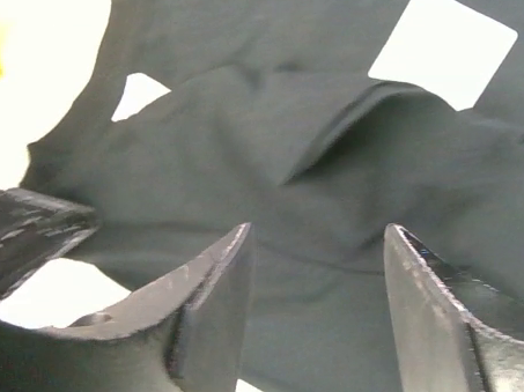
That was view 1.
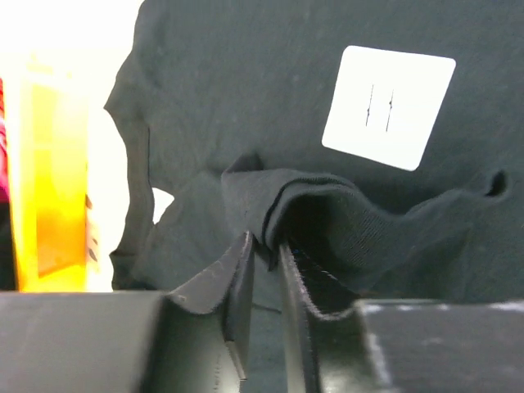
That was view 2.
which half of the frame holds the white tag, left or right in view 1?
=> Right
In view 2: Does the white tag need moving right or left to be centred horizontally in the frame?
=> Left
